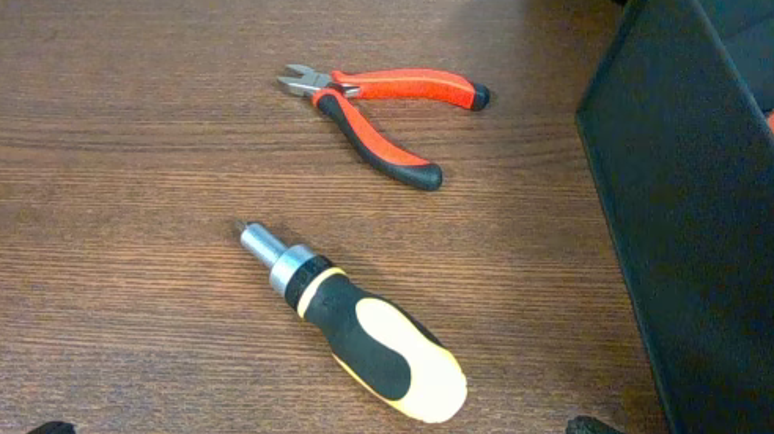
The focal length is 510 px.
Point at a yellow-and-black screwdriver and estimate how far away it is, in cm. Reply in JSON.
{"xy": [390, 353], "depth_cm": 17.3}
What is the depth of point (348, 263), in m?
0.226
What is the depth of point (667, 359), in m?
0.191
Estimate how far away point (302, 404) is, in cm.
19.5
